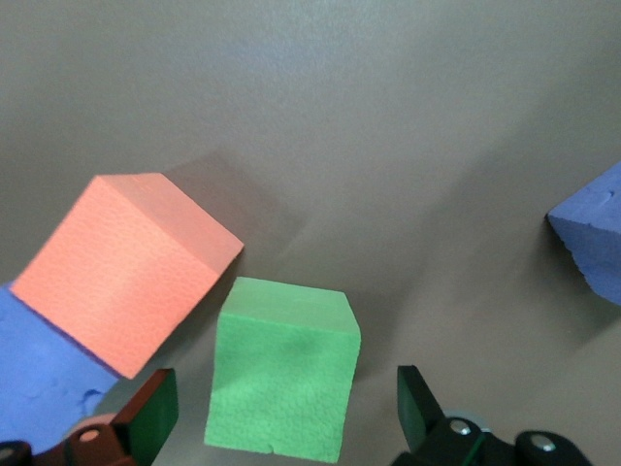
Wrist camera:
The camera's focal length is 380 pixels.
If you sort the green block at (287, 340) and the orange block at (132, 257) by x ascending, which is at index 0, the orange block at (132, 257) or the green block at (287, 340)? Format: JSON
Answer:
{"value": "the orange block"}
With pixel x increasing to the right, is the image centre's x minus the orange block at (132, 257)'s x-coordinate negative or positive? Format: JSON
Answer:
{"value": "positive"}
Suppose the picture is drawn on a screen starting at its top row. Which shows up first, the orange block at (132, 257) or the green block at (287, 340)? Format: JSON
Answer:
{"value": "the orange block"}
